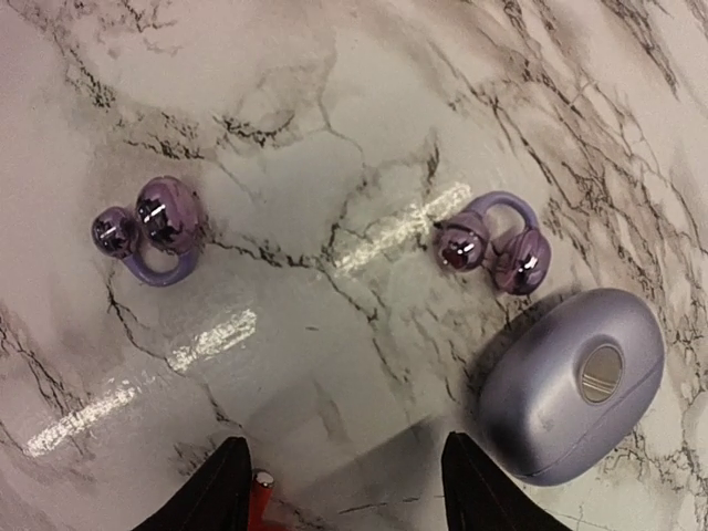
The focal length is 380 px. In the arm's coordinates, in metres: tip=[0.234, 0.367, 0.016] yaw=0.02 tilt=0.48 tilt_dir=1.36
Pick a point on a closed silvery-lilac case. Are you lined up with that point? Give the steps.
Closed silvery-lilac case: at (574, 382)
Going straight down, the gripper lands at: (346, 447)
Gap right in the picture: about 0.054 m
Gap up in the picture: about 0.021 m
Picture right, in the arm's axes = (cos(yaw), sin(yaw)) = (cos(0.02), sin(0.02)) = (1.000, 0.020)
Picture up, in the arm's axes = (-sin(yaw), cos(yaw)) = (-0.020, 1.000)
Move = gap right * picture right + gap up * picture up = 0.054 * (1.000, 0.020) + 0.021 * (-0.020, 1.000) = (0.054, 0.022) m
Goal = tip + move = (0.234, 0.367) + (0.054, 0.022) = (0.288, 0.389) m
Length of the move = sqrt(0.054^2 + 0.022^2) = 0.058 m
Lined up (within 0.02 m)? 0.058 >= 0.02, so no
